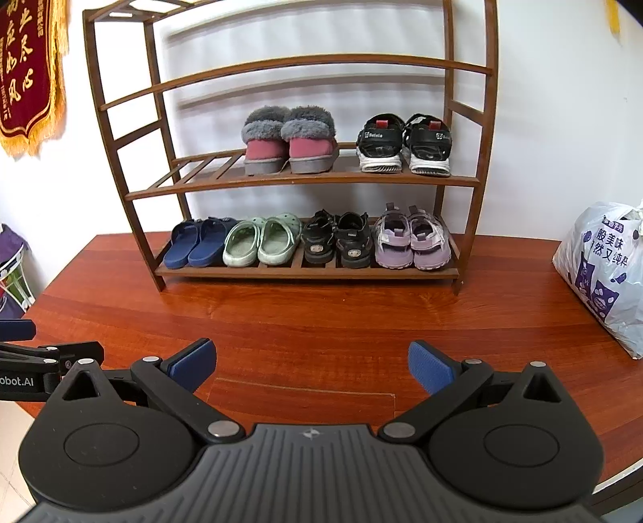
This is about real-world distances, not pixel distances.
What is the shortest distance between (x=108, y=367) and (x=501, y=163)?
1.015 metres

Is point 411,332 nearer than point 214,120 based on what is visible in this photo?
Yes

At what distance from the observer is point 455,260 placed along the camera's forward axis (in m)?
0.567

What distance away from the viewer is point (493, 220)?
721 millimetres

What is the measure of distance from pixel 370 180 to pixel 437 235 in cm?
19.3

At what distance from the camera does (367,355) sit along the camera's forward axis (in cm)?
48.6

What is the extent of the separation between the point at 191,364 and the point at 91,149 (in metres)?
1.025

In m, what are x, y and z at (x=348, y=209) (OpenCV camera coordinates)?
(0.091, -0.156, 0.768)

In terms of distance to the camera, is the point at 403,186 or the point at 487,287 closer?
the point at 487,287

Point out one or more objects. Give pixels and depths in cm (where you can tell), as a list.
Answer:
- red-brown wooden table [321,317]: 56.2 cm
- white printed plastic bag [603,269]
- brown wooden shoe rack [305,179]: 46.8 cm

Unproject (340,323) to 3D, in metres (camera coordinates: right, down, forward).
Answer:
(0.050, 0.101, 0.547)

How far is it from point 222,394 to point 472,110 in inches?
25.18

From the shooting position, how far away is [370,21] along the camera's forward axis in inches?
18.85

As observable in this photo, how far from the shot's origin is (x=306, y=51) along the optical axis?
54.1 centimetres

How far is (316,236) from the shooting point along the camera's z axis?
0.588 meters

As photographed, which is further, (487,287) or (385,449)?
(487,287)

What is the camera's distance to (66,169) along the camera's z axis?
77.8cm

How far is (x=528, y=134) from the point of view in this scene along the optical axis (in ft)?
1.829
